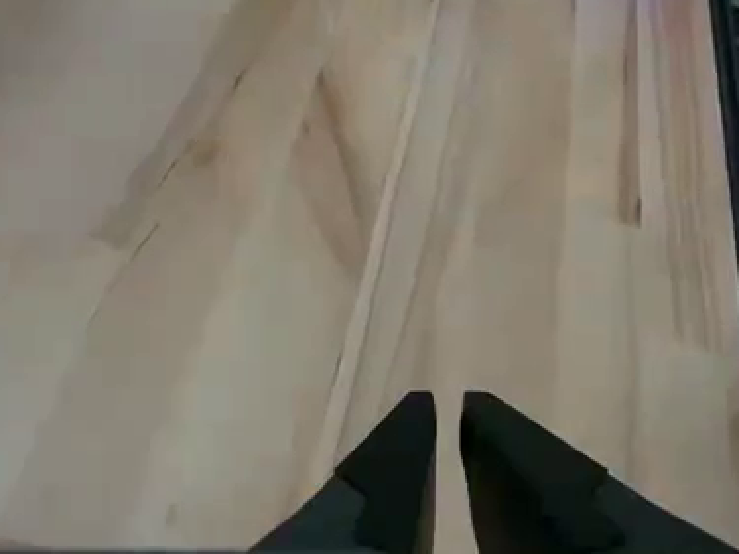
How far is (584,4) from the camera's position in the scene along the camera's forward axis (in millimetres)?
426

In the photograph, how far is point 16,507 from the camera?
0.200 metres

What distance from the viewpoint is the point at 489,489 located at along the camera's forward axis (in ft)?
0.276

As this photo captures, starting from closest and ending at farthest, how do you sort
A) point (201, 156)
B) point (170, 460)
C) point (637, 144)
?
point (170, 460)
point (201, 156)
point (637, 144)

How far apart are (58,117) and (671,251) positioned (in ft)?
0.995

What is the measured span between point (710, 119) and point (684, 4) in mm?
113

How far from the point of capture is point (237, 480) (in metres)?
0.222

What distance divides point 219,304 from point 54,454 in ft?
0.256

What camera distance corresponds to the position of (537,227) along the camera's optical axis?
12.53 inches

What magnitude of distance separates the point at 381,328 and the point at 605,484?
0.199m

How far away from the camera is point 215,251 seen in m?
0.263

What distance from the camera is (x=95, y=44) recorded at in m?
0.296

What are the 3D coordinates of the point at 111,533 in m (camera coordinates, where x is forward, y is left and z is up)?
(0.204, 0.083, -0.083)

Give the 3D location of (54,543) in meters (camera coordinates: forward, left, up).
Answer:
(0.198, 0.099, -0.084)

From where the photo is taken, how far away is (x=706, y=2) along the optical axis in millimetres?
473

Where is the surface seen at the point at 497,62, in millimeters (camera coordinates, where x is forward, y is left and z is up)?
(372, -74, 124)

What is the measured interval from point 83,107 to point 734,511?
0.334 metres

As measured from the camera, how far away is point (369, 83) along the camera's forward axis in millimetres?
334

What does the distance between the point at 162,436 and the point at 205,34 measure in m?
0.198

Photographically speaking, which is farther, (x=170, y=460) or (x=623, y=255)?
(x=623, y=255)

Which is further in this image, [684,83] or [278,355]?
[684,83]

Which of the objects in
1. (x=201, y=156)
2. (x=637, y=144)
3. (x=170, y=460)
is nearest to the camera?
(x=170, y=460)
